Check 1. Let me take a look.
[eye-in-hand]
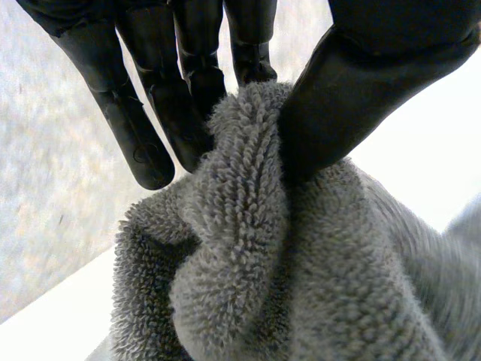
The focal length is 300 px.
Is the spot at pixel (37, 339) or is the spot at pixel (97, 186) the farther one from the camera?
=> The spot at pixel (97, 186) is further.
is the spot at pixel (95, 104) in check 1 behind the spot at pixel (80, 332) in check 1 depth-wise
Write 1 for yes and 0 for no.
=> 1
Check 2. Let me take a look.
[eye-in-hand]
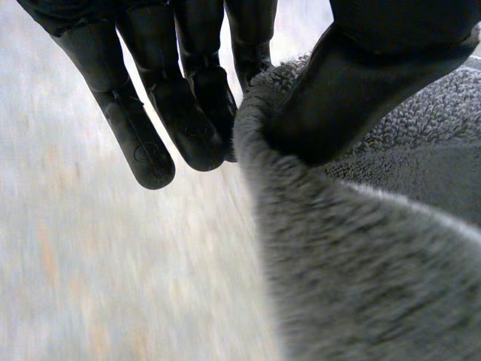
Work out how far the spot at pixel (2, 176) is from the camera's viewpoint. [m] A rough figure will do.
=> Roughly 0.50 metres.
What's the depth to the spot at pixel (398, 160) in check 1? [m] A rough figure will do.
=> 0.48 metres, roughly.
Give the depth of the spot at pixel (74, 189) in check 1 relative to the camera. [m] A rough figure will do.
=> 0.53 metres, roughly.
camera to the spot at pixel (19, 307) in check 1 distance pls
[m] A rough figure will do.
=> I'd estimate 0.50 metres.
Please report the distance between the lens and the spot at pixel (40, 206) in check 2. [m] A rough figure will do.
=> Its depth is about 0.50 metres.
